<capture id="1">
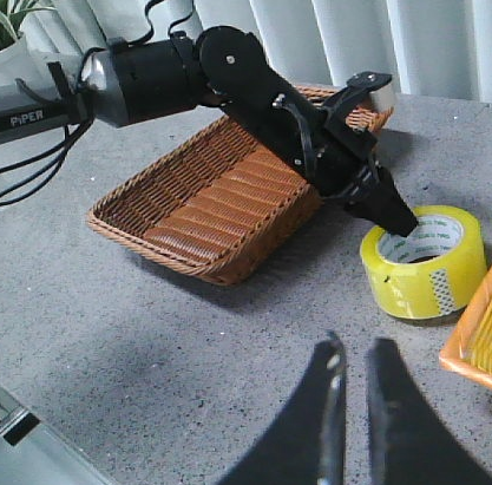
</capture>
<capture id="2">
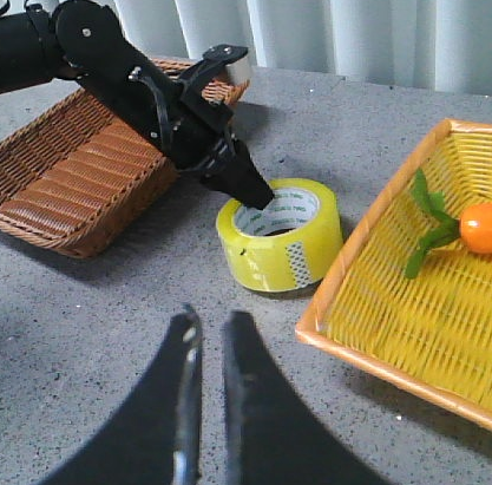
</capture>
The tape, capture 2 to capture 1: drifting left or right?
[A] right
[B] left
[A]
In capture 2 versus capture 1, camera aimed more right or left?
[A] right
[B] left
[A]
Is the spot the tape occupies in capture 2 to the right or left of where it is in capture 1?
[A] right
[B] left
[B]
